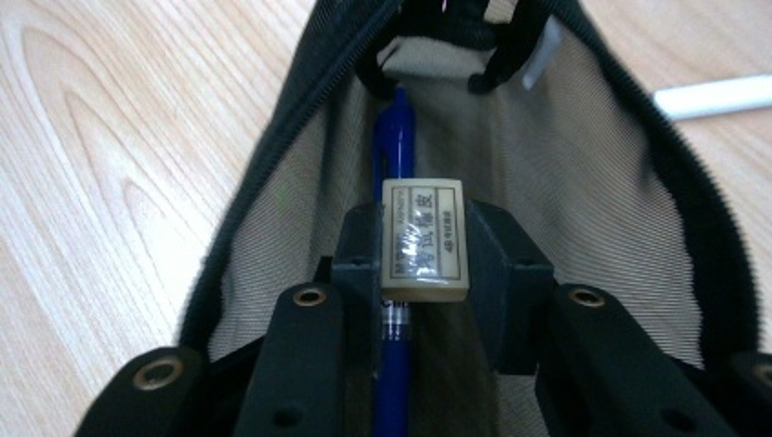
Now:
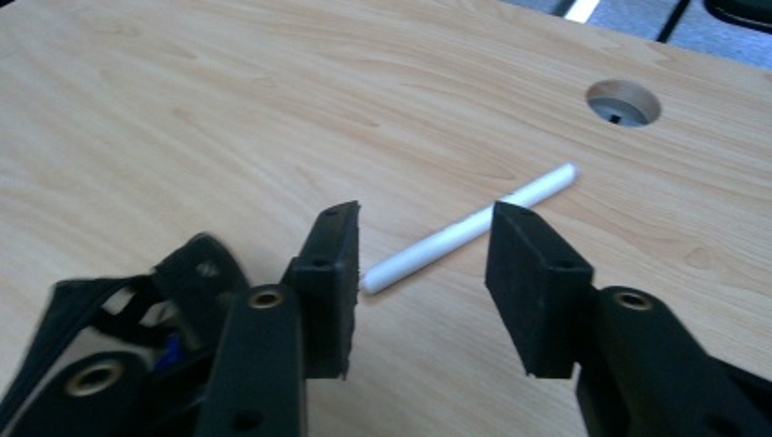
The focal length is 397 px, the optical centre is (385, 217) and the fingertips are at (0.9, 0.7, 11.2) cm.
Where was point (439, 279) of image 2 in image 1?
[728, 137]
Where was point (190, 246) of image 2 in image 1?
out of view
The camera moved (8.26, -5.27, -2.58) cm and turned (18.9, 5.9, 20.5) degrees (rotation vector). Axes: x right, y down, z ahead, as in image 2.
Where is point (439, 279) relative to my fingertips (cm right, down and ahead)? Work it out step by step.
In image 1: (728, 137)
Lens distortion: small
Corrected for the turn = (728, 137) rotated by (-18.9, -5.9, -20.5) degrees = (627, 173)
Disparity in x = 627 - 439 = 188 px
Pixels from centre = 627 - 385 = 242 px
Depth = (focal length · move right - pixels from centre · move ahead) / disparity = (397 · 8.26 - 242 · (-2.58)) / 188 = (3279.22 - (-624.36)) / 188 = 3903.58 / 188 = 20.8 cm
Right of the camera = (x - centre x) · depth / focal length = (439 - 385) · 20.8 / 397 = 2.8 cm
Down from the camera = (y - centre y) · depth / focal length = (279 - 217) · 20.8 / 397 = 3.2 cm
Offset = (right, down, depth) - fingertips = (2.8, 3.2, 20.8) - (0.9, 0.7, 11.2) = (1.9, 2.5, 9.6) cm
Between the fingers? no
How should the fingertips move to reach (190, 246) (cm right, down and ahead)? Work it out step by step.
In image 1: out of view, so can't triangulate
Depth ≈ 15.8 cm
Right of the camera = (x - centre x) · depth / focal length = (190 - 385) · 15.8 / 397 = -7.8 cm
Down from the camera = (y - centre y) · depth / focal length = (246 - 217) · 15.8 / 397 = 1.2 cm
Offset = (right, down, depth) - fingertips = (-7.8, 1.2, 15.8) - (0.9, 0.7, 11.2) = (-8.7, 0.5, 4.6) cm
Between the fingers? no
